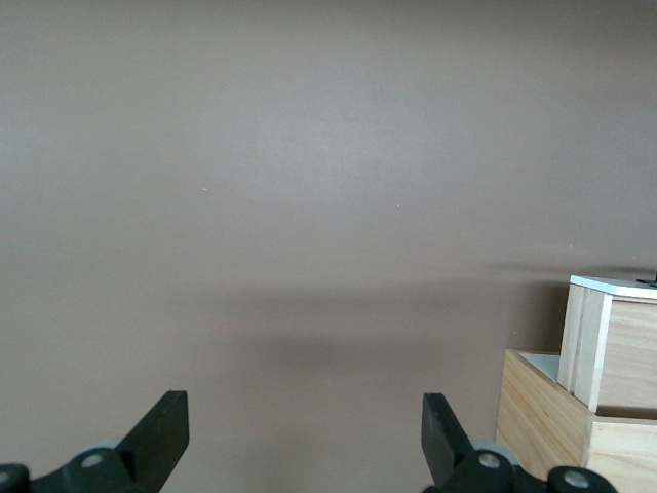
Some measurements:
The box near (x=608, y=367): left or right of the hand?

right

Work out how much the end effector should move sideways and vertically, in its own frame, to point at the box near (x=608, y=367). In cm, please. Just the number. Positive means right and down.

33, 9

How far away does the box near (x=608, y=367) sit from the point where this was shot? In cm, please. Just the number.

45

